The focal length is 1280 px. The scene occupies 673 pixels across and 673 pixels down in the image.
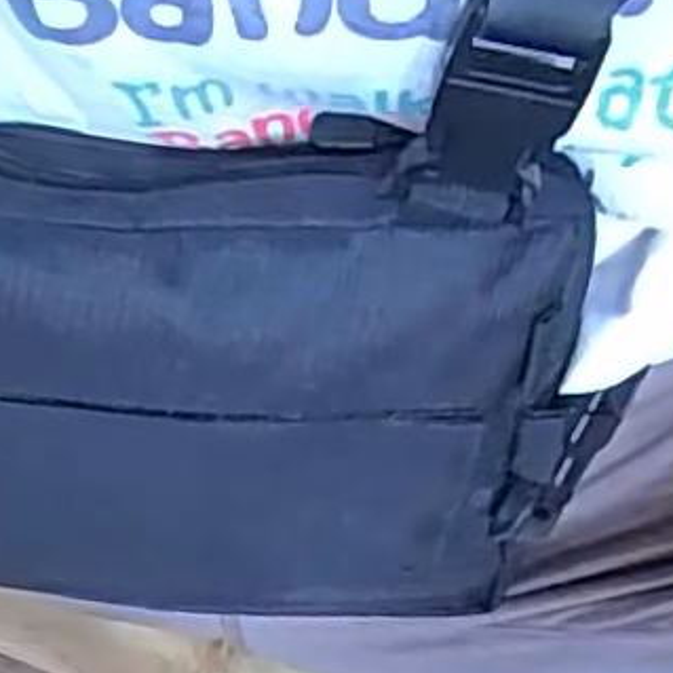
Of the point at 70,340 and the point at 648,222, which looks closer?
the point at 70,340

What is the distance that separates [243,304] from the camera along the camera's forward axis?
347 millimetres

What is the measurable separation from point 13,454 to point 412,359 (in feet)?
0.394

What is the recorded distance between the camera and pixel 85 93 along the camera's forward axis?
0.352 metres

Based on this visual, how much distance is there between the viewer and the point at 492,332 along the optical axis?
0.358 metres

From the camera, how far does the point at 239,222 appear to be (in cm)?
34.7

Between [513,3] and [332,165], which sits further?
[332,165]

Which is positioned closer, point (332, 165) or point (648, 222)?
point (332, 165)

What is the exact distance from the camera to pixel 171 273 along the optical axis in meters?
0.343

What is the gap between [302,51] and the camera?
31.8cm

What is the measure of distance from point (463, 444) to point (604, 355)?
56mm

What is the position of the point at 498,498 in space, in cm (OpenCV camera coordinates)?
(5.0, 5.1, 40.2)

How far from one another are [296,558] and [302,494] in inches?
1.34

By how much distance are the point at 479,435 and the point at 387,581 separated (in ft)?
0.257

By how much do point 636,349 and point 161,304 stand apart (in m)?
0.146

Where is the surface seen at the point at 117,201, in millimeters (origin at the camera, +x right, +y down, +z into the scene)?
(-60, -37, 348)

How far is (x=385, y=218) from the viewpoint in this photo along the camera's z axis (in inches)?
13.51

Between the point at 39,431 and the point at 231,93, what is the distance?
109 millimetres

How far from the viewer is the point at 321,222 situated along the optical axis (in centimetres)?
34.5

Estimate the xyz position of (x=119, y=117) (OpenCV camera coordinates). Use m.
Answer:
(-0.061, -0.062, 0.362)

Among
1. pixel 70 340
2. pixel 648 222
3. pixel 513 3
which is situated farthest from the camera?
pixel 648 222

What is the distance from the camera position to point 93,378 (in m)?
0.353

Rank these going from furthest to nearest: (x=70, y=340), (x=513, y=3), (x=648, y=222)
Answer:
(x=648, y=222) > (x=70, y=340) > (x=513, y=3)
